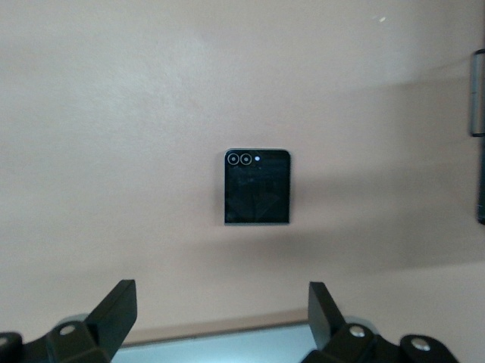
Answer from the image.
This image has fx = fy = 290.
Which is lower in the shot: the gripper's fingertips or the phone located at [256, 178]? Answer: the gripper's fingertips
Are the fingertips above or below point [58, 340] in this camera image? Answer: above
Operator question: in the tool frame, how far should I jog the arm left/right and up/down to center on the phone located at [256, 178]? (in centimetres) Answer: right 2.5 cm, up 4.7 cm
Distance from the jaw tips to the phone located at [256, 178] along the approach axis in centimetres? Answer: 15.9 cm
